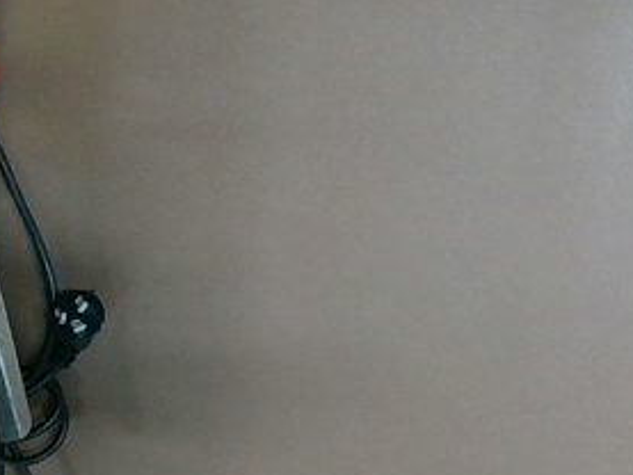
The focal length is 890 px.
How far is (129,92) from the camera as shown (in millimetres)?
618

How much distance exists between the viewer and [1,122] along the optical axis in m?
0.632

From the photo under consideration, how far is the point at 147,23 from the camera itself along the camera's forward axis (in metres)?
0.611

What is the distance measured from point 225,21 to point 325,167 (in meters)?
0.113

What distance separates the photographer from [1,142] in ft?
2.080

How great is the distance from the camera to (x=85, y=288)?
64.0 centimetres

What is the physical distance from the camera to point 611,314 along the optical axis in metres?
0.584

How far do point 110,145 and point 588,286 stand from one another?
33.6 centimetres

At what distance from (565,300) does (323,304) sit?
166mm

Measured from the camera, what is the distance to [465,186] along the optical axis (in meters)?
0.590

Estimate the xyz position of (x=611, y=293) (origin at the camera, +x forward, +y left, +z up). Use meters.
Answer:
(0.582, -0.200, -0.038)

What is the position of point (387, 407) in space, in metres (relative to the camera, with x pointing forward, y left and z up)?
(0.617, -0.051, -0.121)

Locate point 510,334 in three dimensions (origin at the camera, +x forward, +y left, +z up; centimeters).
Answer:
(59.7, -13.4, -6.7)

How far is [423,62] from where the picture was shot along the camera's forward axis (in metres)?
0.587

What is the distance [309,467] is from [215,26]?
1.011 ft

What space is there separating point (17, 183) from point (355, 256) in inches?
9.26

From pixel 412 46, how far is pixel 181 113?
0.159m

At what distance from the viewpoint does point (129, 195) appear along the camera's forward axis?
627mm
